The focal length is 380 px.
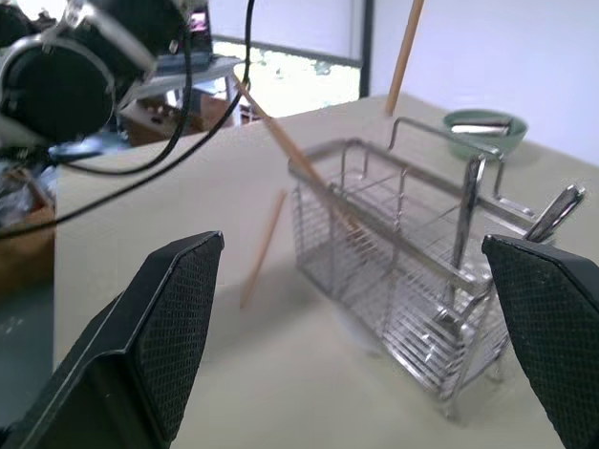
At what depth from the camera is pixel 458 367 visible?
0.917 feet

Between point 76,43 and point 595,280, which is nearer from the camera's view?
point 595,280

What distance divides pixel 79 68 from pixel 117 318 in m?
0.238

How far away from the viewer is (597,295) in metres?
0.065

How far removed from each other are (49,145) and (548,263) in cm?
28.7

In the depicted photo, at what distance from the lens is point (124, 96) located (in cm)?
26.9

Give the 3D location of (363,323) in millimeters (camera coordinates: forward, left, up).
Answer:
(350, -59, -92)

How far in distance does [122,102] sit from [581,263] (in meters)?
0.288

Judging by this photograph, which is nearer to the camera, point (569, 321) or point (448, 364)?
point (569, 321)

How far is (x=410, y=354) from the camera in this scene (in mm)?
314

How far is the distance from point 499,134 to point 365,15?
0.650 m

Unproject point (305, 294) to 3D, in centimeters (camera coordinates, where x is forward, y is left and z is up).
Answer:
(38.8, -0.6, -7.2)

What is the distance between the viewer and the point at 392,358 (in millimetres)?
320

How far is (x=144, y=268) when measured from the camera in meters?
0.072

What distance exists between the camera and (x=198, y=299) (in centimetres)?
8.2

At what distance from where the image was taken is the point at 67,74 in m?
0.235

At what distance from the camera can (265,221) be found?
0.498 meters

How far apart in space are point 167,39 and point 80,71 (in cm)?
6.4

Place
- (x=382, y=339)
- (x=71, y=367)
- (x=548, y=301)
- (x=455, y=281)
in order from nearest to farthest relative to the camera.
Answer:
(x=71, y=367), (x=548, y=301), (x=455, y=281), (x=382, y=339)

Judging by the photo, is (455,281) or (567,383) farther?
(455,281)

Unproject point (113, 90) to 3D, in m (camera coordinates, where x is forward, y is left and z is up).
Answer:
(0.255, 0.128, 0.092)

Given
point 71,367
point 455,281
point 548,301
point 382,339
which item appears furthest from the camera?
point 382,339

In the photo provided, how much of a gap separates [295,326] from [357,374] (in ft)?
0.246
